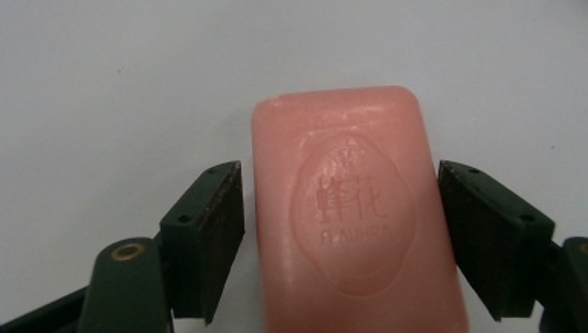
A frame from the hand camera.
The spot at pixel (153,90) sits 13.3 centimeters from the camera.
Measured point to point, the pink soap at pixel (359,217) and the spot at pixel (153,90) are 9.8 centimeters apart.
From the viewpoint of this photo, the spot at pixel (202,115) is 12.9 centimeters away.
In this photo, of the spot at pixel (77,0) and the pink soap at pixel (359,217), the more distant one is the spot at pixel (77,0).
